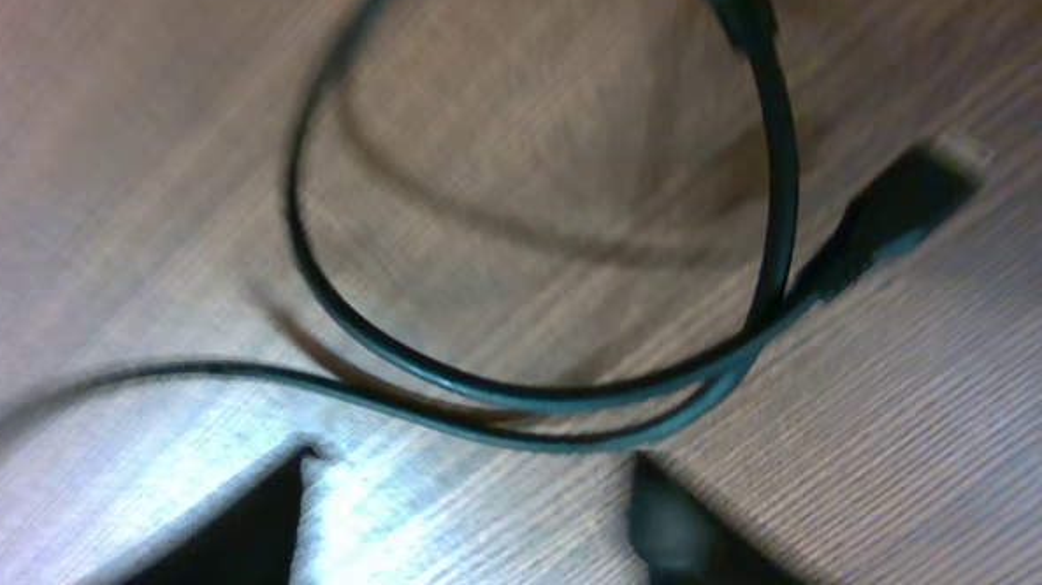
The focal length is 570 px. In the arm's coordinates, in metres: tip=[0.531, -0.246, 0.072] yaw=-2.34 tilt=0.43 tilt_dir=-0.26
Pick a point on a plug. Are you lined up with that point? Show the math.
Plug: at (923, 188)
Where the gripper would land: (530, 371)
Gap right in the picture ≈ 0.098 m
Gap up in the picture ≈ 0.051 m
Picture right, in the arm's axes = (cos(yaw), sin(yaw)) = (cos(-2.34), sin(-2.34)) = (-0.696, -0.718)
Picture up, in the arm's axes = (-sin(yaw), cos(yaw)) = (0.718, -0.696)
Move = gap right × picture right + gap up × picture up = 0.098 × (-0.696, -0.718) + 0.051 × (0.718, -0.696) = (-0.032, -0.106) m
Goal = tip + move = (0.531, -0.246) + (-0.032, -0.106) = (0.499, -0.352) m
Distance to move = √((-0.032)² + (-0.106)²) = 0.111 m
Lined up (within 0.02 m)? 0.111 ≥ 0.02, so no
